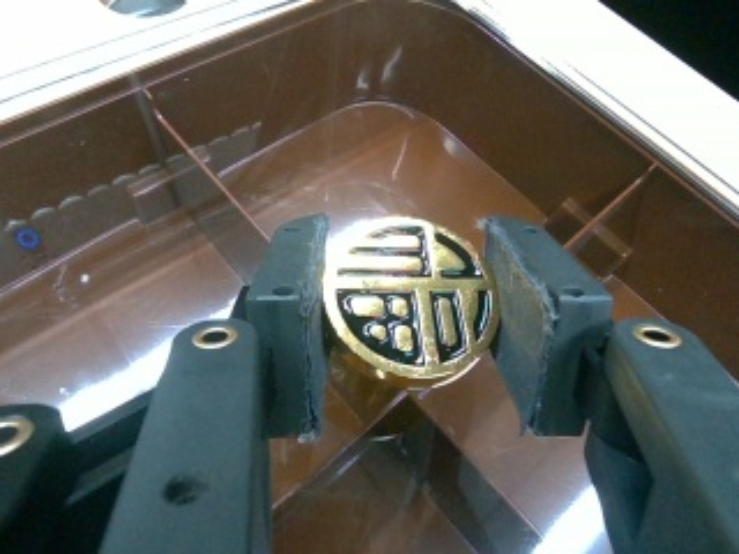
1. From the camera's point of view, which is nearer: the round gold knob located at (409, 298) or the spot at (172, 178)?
The round gold knob located at (409, 298) is closer to the camera.
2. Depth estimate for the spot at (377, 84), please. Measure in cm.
Looks like 23.9 centimetres.
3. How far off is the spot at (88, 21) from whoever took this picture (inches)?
I'd say 10.0 inches.
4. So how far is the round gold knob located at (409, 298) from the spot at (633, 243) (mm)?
roughly 135 millimetres
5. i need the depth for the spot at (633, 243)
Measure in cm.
The depth is 19.6 centimetres.
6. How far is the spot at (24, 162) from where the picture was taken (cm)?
About 15.0 centimetres.
